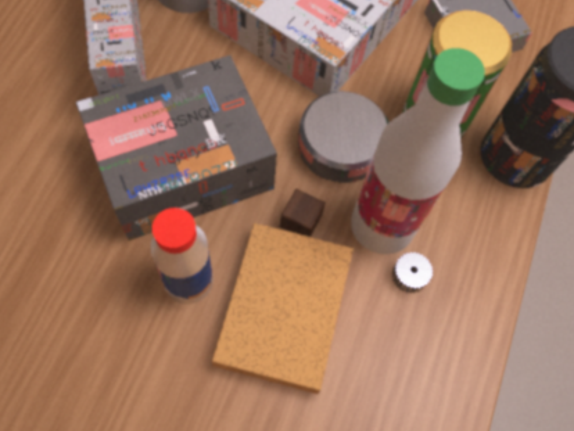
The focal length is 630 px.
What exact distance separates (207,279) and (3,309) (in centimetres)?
17.8

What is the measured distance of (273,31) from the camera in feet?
1.973

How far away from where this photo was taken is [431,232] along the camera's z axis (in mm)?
584

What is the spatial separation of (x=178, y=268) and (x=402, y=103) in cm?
30.5

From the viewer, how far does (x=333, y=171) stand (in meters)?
0.576

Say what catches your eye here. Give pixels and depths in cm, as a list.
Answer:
- gear (412, 273): 54.7 cm
- bottle (416, 155): 42.9 cm
- jar (556, 106): 48.9 cm
- can (340, 136): 57.9 cm

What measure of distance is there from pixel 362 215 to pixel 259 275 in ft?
0.330

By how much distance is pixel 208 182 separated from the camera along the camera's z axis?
1.726 ft

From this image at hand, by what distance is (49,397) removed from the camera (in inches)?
19.90

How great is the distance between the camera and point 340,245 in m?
0.550

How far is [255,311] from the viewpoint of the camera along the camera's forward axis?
1.712 ft

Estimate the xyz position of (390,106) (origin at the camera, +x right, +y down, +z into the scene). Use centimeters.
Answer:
(10.4, -11.0, 63.8)

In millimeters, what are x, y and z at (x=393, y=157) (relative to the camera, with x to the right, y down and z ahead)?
(74, -41, 443)

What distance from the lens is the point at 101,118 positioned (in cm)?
53.5
